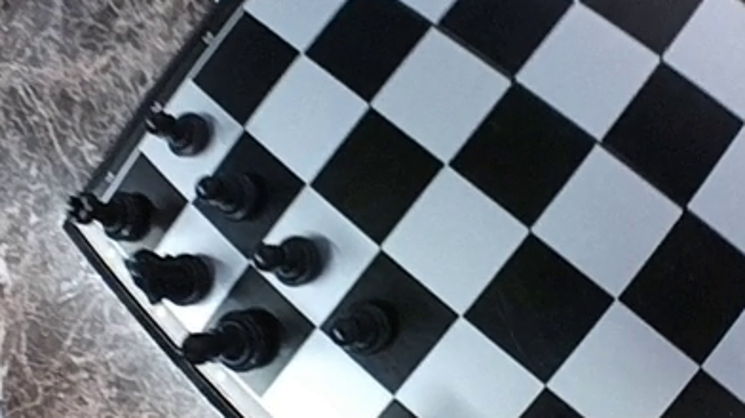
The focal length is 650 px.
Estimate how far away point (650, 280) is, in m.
0.176
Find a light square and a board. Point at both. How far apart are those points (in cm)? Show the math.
Light square: at (455, 238), depth ≈ 18.9 cm
Board: at (666, 227), depth ≈ 17.7 cm
Offset across the image ≈ 6.0 cm
Depth offset = 18.9 - 17.7 = 1.2 cm
Distance = √(offset across the image² + depth offset²) = √(6.0² + 1.2²) = 6.1 cm
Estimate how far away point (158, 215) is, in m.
0.214
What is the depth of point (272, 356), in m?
0.197
